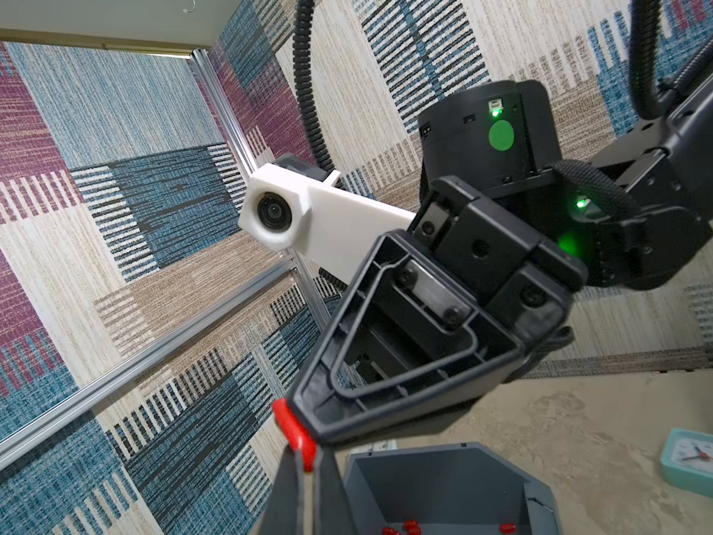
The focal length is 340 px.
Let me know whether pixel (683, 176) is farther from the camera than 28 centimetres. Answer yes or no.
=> no
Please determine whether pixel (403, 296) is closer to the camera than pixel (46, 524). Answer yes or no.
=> yes
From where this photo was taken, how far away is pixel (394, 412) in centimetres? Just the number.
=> 9.4
